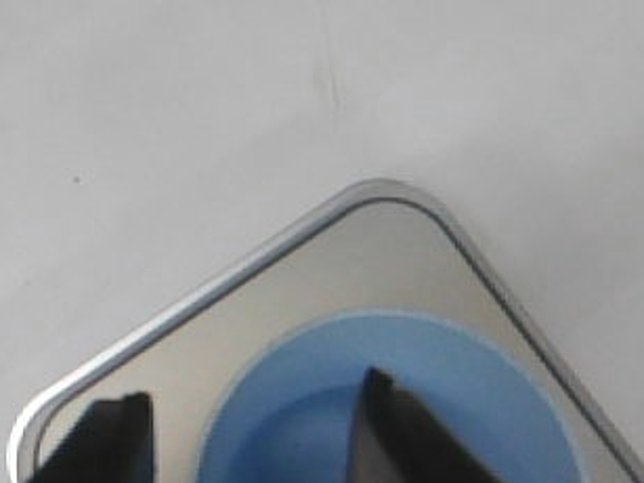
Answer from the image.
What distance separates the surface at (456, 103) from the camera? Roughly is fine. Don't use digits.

thirteen inches

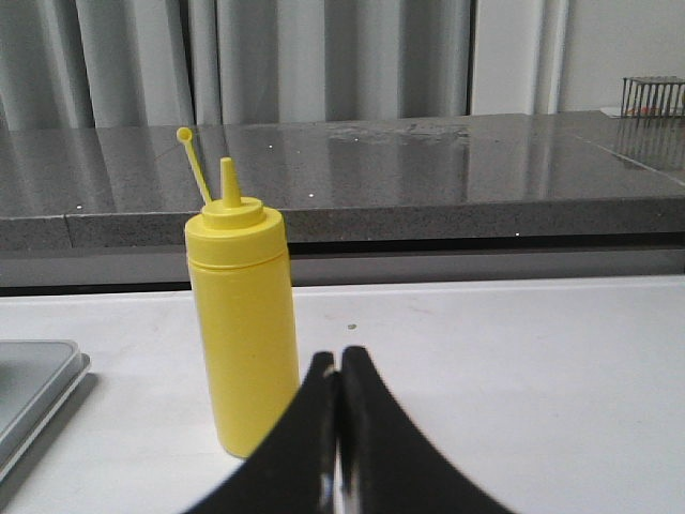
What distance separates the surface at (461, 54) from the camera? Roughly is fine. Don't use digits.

forty-three inches

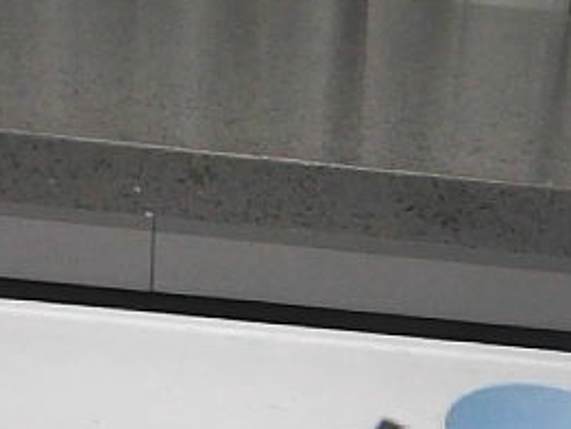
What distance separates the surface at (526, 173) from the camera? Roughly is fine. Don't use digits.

twenty-two inches

